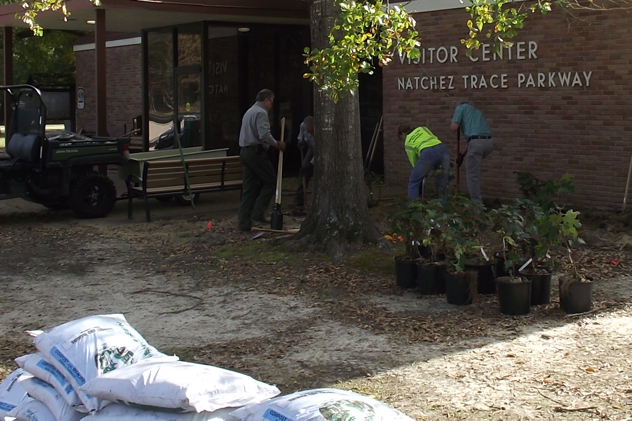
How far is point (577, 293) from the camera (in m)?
6.711
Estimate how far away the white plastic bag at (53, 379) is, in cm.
439.8
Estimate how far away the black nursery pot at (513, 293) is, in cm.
669.9
